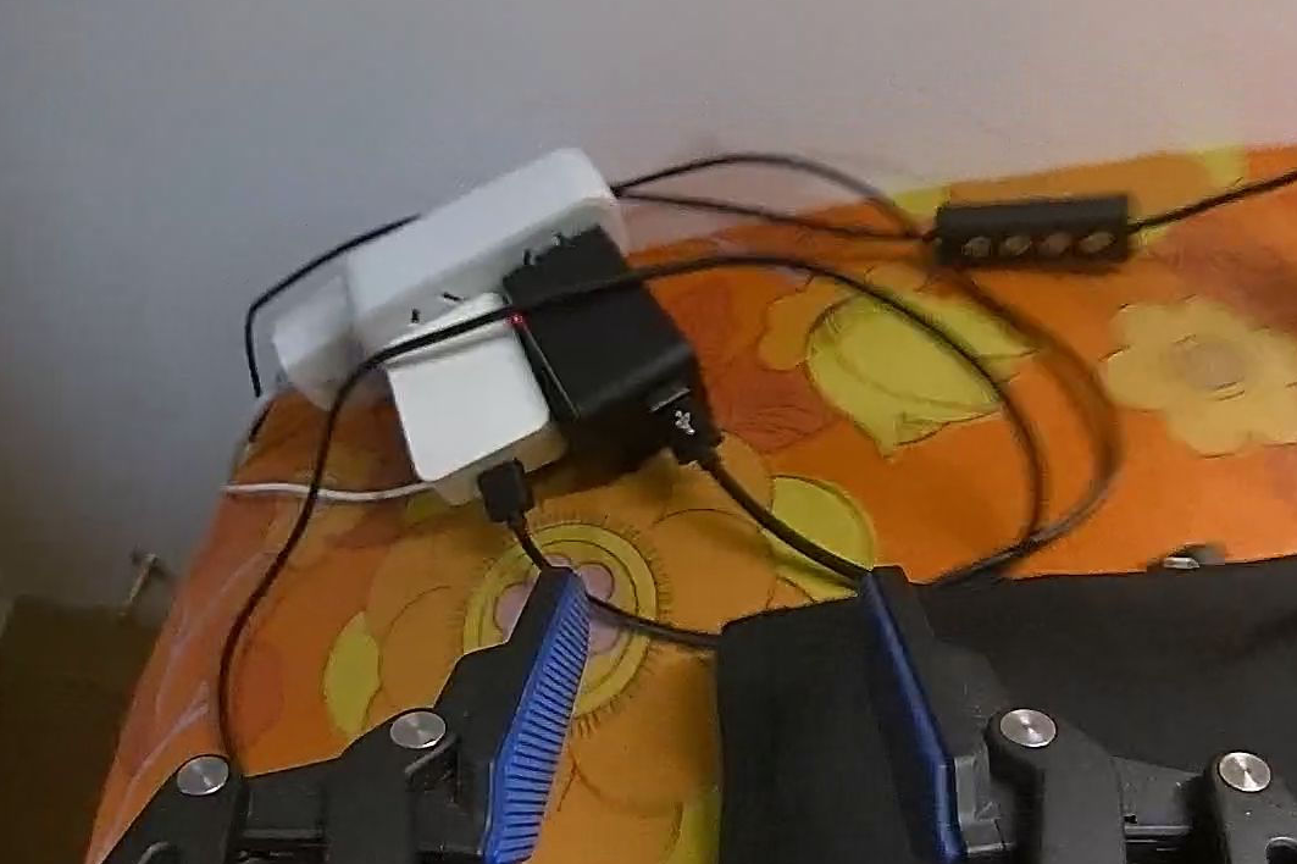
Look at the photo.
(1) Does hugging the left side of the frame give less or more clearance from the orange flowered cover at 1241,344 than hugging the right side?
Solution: More
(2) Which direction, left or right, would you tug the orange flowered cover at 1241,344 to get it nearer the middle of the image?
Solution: Left
